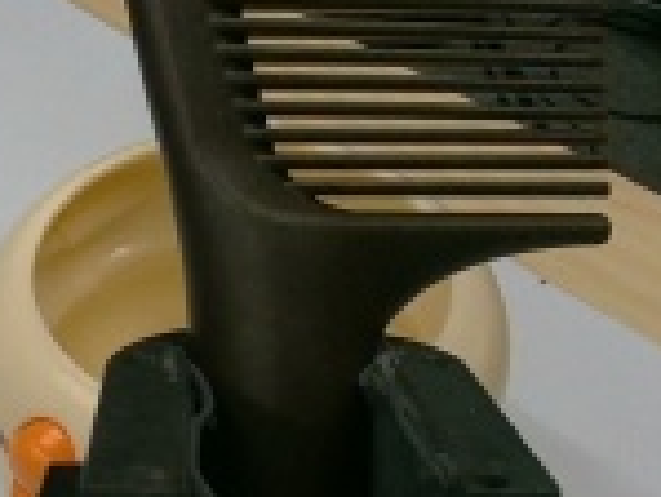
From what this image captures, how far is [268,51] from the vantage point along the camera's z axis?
3.91 inches

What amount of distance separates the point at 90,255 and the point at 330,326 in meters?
0.124

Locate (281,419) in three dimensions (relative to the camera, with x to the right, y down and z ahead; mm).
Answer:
(-5, 17, 95)

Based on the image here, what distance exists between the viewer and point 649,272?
1.222ft

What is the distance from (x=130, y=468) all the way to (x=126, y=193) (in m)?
0.137

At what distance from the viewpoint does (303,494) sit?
0.095 m

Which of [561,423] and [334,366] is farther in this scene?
[561,423]

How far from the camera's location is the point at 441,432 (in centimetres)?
8.3

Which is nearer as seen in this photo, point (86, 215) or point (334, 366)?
point (334, 366)

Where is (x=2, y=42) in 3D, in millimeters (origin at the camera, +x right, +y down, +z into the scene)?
(-143, -90, 416)

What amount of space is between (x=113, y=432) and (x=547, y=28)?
0.060 meters

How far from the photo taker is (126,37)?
425mm

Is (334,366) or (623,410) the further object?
(623,410)

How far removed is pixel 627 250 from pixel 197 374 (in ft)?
1.011

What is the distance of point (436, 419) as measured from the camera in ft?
0.282

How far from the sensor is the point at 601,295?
0.360 m

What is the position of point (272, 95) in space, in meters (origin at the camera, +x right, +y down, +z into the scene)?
(-0.006, -0.015, 0.099)

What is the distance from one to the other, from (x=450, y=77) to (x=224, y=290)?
0.031 m

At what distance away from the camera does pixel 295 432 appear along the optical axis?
95 mm

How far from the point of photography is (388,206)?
0.100m

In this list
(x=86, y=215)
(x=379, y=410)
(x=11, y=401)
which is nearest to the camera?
(x=379, y=410)

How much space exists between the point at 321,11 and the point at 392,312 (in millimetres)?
31

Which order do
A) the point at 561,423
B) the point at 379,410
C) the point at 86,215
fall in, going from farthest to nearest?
the point at 561,423 > the point at 86,215 > the point at 379,410
